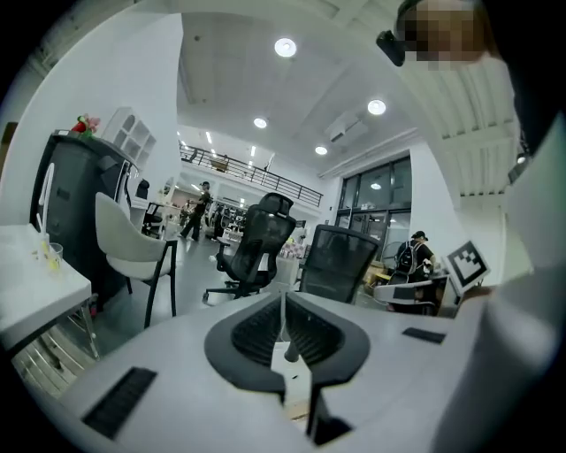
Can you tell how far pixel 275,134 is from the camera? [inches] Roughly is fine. 216 inches
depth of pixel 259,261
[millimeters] 1116 millimeters
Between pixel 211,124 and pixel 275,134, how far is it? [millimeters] 2985 millimeters
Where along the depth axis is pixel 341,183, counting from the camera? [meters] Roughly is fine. 5.97 meters
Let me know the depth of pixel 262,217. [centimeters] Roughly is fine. 107 centimeters
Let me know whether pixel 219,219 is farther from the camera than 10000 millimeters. No
